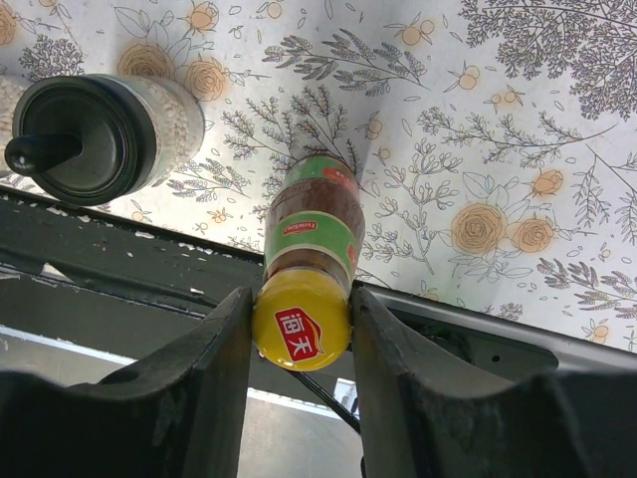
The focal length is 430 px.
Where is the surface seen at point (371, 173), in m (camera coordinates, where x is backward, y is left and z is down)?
(-0.310, -0.038, -0.047)

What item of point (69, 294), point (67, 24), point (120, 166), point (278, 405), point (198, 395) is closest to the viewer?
point (198, 395)

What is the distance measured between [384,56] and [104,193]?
19.3cm

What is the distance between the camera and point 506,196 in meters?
0.31

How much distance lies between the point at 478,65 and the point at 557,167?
0.09m

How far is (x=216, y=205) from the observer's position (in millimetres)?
323

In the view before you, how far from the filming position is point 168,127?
0.24m

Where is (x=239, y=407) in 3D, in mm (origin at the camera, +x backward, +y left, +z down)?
(-114, 21, 45)

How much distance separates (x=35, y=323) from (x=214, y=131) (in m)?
0.23

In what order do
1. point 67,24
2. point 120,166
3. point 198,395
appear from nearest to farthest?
point 198,395
point 120,166
point 67,24

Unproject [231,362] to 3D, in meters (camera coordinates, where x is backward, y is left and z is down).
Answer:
(-0.101, 0.021, 0.029)

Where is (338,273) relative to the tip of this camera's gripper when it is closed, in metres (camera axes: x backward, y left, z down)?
(-0.006, -0.013, -0.008)

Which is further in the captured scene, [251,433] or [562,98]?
[251,433]

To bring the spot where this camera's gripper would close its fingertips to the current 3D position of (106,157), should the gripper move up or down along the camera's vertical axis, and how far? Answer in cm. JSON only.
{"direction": "up", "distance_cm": 5.8}

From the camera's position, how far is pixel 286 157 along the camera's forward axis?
30.8cm

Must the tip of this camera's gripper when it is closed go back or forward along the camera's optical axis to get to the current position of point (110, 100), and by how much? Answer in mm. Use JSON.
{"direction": "forward", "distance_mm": 47}

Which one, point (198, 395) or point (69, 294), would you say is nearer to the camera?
point (198, 395)

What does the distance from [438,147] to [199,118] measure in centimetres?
16.6

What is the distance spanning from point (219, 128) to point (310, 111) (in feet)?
0.21

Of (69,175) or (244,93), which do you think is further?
(244,93)

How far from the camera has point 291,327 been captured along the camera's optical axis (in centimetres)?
13.5

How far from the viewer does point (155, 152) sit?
0.22 m

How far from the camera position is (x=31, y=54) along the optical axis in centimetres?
29.0

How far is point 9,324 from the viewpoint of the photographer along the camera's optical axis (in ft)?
1.19

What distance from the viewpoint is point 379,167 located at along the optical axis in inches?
12.15

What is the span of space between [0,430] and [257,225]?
0.30m

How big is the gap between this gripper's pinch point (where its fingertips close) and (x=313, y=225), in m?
0.04
